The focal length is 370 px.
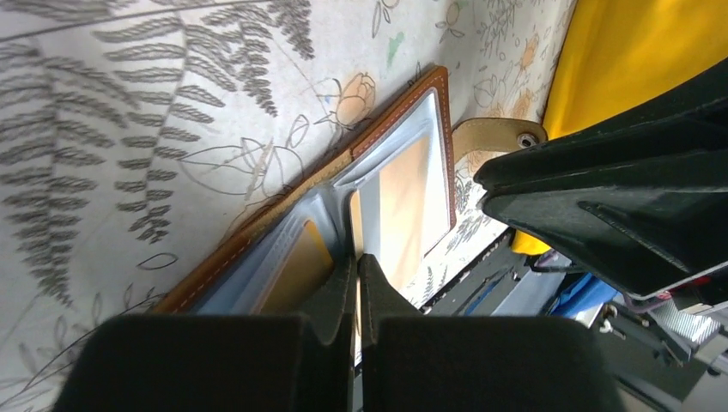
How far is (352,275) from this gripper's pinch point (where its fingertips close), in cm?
3.0

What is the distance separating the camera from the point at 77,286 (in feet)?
0.274

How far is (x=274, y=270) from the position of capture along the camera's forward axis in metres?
0.121

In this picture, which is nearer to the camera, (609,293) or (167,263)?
(167,263)

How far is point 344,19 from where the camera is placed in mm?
107

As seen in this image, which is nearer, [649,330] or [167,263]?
[167,263]

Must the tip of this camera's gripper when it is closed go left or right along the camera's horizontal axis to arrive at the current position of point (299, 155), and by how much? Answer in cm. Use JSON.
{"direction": "left", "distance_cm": 1.9}

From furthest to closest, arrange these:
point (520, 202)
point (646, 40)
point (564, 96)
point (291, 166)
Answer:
point (564, 96) → point (646, 40) → point (520, 202) → point (291, 166)

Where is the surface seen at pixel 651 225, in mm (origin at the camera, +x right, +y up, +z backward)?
(107, -6, -136)

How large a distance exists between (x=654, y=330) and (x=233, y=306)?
1.526m

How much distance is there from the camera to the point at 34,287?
7.8 centimetres

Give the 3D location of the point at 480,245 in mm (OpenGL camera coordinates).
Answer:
(90, -28, -289)

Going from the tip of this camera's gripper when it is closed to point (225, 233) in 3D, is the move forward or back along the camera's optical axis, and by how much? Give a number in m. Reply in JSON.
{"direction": "back", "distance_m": 0.041}

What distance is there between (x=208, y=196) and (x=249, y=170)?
0.044ft

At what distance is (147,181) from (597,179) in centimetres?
13.9

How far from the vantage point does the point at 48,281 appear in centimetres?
7.9

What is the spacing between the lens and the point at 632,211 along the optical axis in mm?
135

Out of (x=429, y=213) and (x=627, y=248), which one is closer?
(x=627, y=248)

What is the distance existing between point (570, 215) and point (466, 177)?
8.2 cm

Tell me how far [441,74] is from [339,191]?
0.065 metres

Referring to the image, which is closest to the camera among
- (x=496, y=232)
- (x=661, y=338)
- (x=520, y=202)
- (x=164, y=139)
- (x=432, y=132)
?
(x=164, y=139)

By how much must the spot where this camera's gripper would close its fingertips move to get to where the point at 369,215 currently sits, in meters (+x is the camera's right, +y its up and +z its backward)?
(0.004, 0.017, 0.000)

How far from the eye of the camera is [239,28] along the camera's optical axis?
8.6 centimetres

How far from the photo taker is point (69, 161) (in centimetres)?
7.3

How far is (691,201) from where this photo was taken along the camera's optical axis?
4.99 inches

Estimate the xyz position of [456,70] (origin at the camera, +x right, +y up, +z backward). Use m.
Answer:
(0.040, 0.061, -0.162)

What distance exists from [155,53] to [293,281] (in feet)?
0.264
